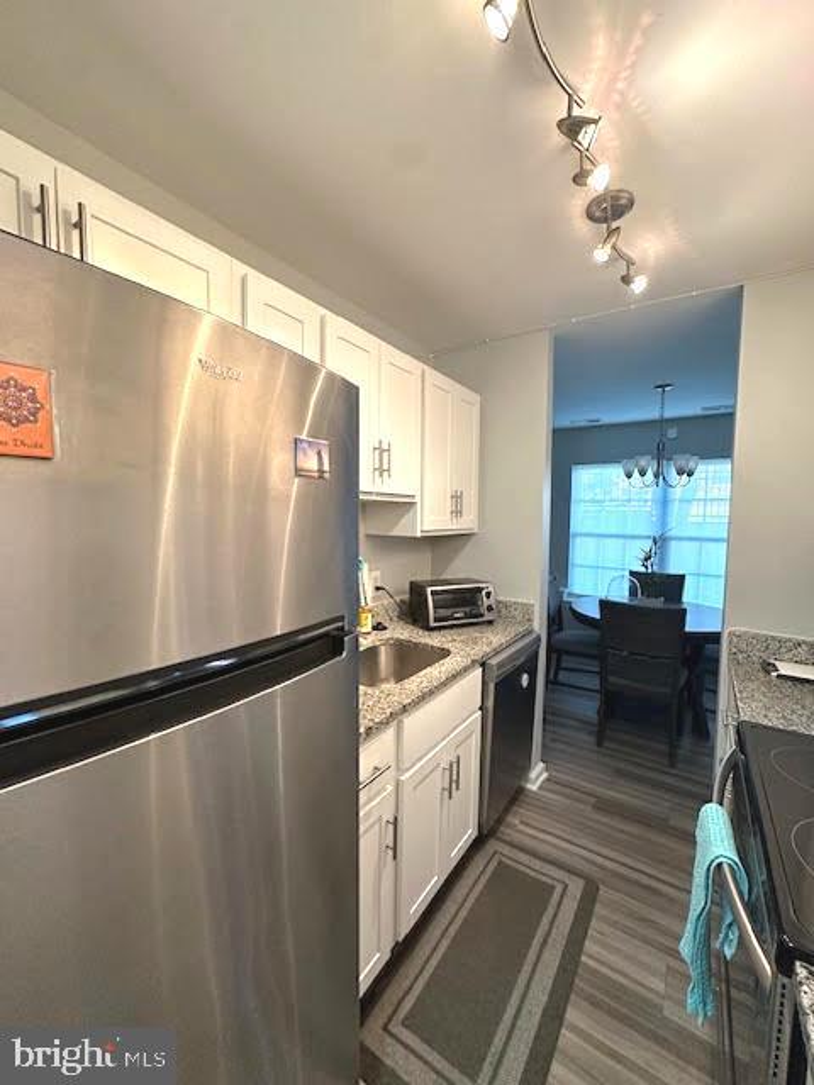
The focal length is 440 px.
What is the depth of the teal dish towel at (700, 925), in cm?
77.2
